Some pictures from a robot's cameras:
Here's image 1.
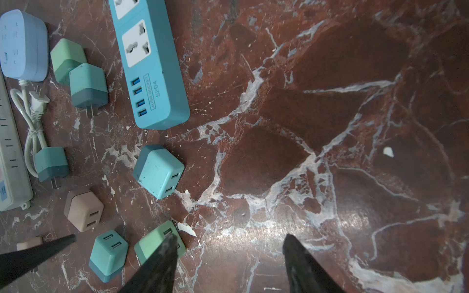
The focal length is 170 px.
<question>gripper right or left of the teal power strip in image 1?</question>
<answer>right</answer>
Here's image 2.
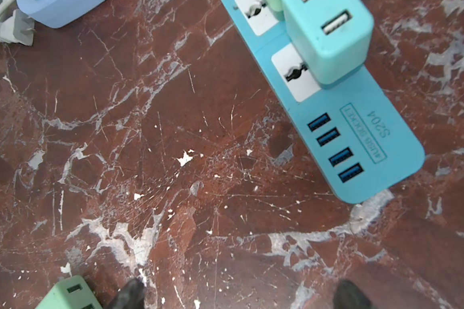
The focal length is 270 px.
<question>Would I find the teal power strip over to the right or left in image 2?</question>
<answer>right</answer>
